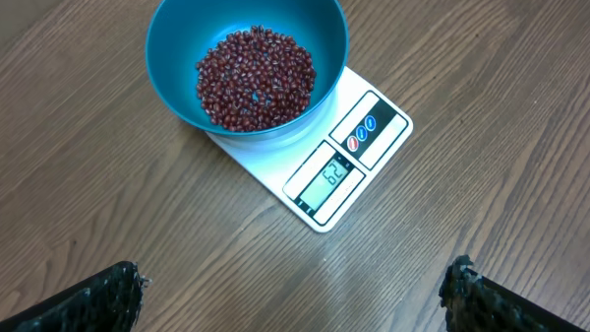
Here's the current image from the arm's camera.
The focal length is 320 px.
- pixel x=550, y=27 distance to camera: 369 millimeters
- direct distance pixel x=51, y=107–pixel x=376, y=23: 391 millimeters
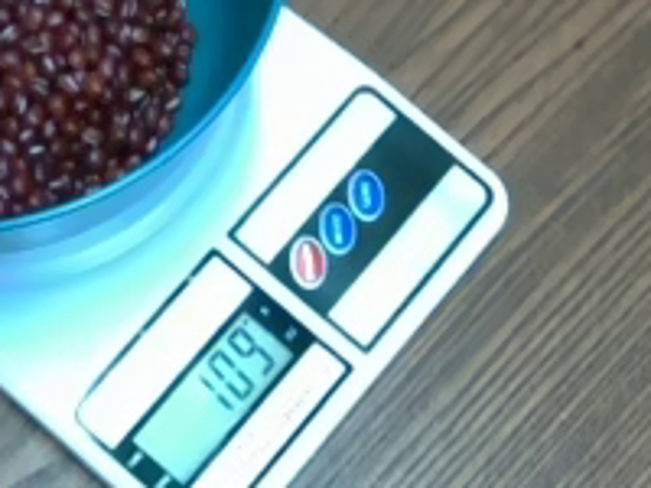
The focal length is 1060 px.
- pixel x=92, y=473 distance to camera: 313 millimeters
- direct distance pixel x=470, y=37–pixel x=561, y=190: 62 millimeters
